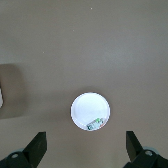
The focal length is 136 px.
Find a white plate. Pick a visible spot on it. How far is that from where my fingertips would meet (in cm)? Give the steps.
Where the fingertips would meet: pixel (86, 134), depth ≈ 16.4 cm
White plate: pixel (90, 110), depth ≈ 65.3 cm
Ahead = object depth - fingertip depth = 65.3 - 16.4 = 48.9 cm
Right of the fingertips ≈ -1.1 cm
Down from the fingertips ≈ 6.6 cm
Distance = √(ahead² + right² + down²) = √(48.9² + (-1.1)² + 6.6²) = 49.4 cm
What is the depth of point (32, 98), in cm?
64.5
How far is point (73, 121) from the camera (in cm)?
66.0
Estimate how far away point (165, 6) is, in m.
0.61
